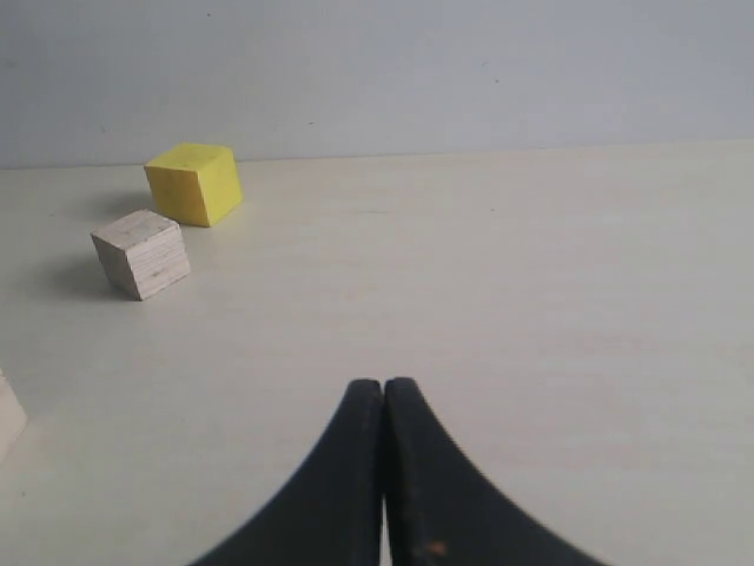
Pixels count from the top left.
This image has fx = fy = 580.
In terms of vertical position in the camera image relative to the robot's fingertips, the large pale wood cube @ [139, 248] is further up.
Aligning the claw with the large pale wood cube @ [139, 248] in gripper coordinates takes 18 cm to the left and 8 cm down.
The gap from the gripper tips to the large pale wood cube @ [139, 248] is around 39 cm.
